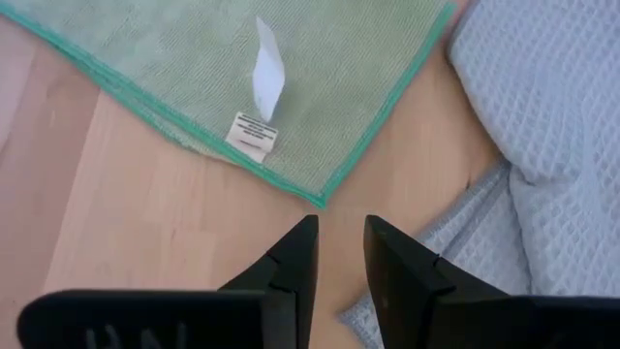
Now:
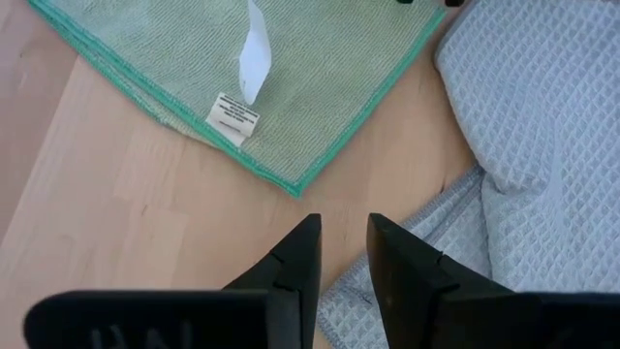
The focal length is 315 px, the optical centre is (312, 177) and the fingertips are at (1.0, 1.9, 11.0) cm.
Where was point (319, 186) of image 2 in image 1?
[342, 195]
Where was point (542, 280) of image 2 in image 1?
[585, 271]
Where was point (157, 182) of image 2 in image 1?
[185, 205]
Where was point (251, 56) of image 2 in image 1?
[264, 72]
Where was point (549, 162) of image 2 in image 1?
[580, 147]
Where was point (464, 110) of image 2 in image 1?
[483, 102]
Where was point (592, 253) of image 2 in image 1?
out of view
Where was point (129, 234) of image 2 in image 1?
[162, 256]
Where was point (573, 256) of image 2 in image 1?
[616, 243]
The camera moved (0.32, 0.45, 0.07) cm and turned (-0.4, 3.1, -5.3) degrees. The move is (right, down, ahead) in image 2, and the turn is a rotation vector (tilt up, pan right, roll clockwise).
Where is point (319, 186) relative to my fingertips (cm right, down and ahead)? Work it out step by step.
Same point in image 1: (342, 195)
Lens distortion: small
With the camera's turn undone = (342, 195) rotated by (0.4, -3.1, 5.3) degrees = (323, 195)
Disparity in y = 195 - 186 = 9 px, too small to triangulate
Depth ~ 18.7 cm
Right of the camera = (x - centre x) * depth / focal length = (319 - 312) * 18.7 / 315 = 0.4 cm
Down from the camera = (y - centre y) * depth / focal length = (186 - 177) * 18.7 / 315 = 0.5 cm
From the fingertips = (right, down, depth) - fingertips = (0.4, 0.5, 18.7) - (1.0, 1.9, 11.0) = (-0.6, -1.4, 7.7) cm
Would the fingertips close on that exact spot? no
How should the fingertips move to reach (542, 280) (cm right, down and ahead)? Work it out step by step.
Same point in image 1: (585, 271)
Lens distortion: small
With the camera's turn undone = (585, 271) rotated by (0.4, -3.1, 5.3) degrees = (547, 288)
Disparity in y = 288 - 280 = 8 px, too small to triangulate
Depth ~ 16.6 cm
Right of the camera ~ 12.3 cm
Down from the camera ~ 5.5 cm
From the fingertips = (right, down, depth) - fingertips = (12.3, 5.5, 16.6) - (1.0, 1.9, 11.0) = (11.3, 3.6, 5.6) cm
Would the fingertips close on that exact spot? no
